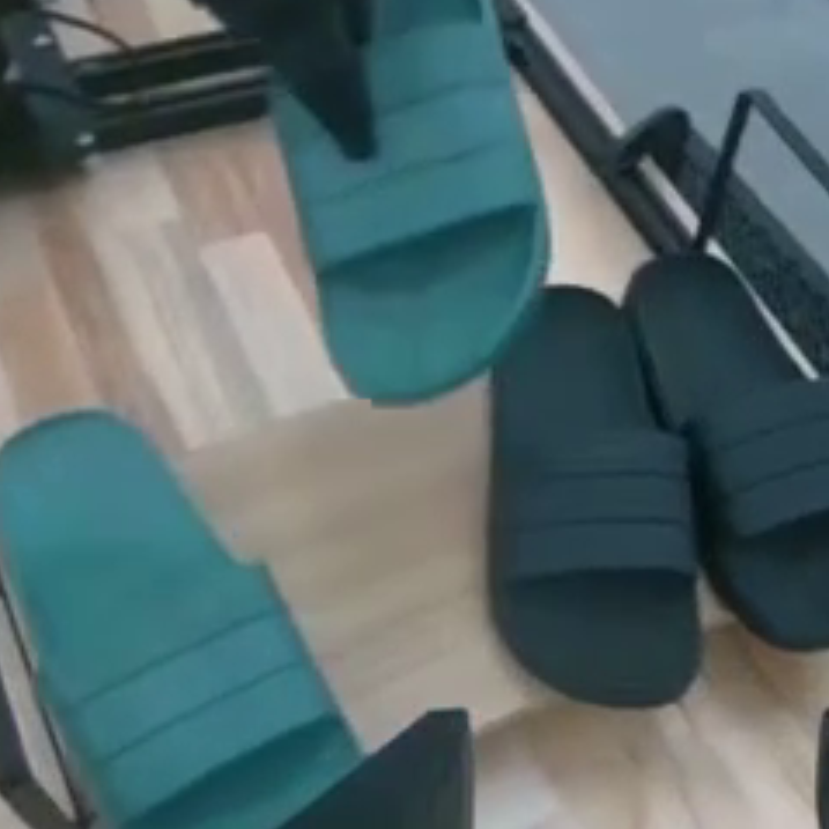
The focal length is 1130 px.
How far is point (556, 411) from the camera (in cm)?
55.7
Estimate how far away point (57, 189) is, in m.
0.716
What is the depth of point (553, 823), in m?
0.533
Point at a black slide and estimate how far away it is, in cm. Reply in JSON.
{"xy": [594, 546], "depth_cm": 50.1}
